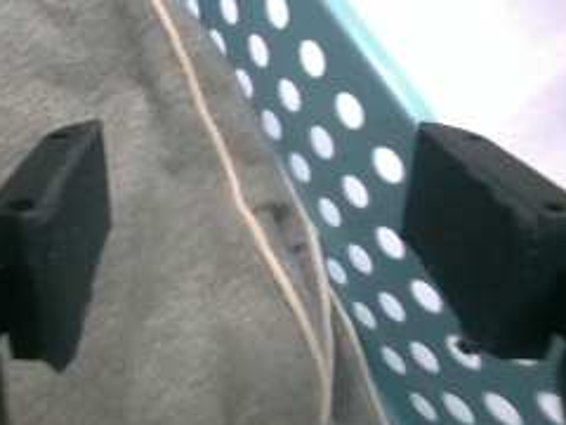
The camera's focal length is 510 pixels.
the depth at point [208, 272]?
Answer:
Maybe 12.8 cm.
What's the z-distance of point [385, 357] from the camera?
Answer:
Looks like 15.1 cm.
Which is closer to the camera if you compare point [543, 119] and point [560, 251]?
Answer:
Pretty sure it's point [560, 251].
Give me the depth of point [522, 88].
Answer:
I'd estimate 22.5 cm.
